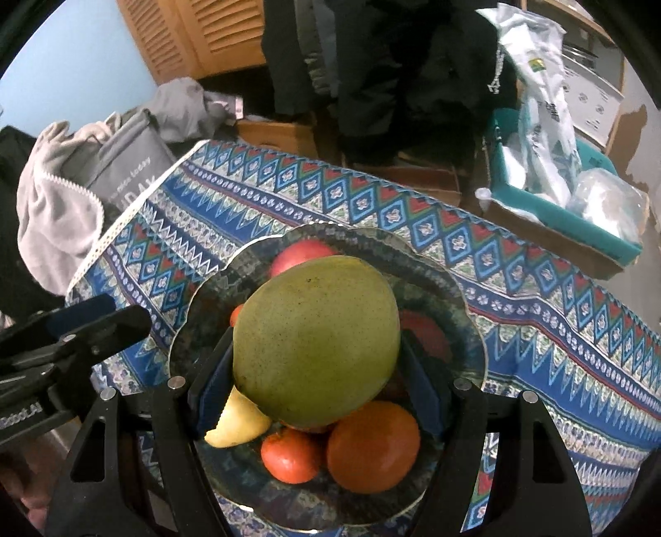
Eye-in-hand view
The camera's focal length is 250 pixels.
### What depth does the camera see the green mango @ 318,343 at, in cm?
7.8 cm, roughly.

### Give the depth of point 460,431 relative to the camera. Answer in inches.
It's roughly 2.0 in from the lens.

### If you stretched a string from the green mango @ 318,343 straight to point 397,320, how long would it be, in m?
Looks like 0.035 m.

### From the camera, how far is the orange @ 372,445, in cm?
That's 11.5 cm.

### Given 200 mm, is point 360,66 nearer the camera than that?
no

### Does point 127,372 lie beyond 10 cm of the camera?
yes

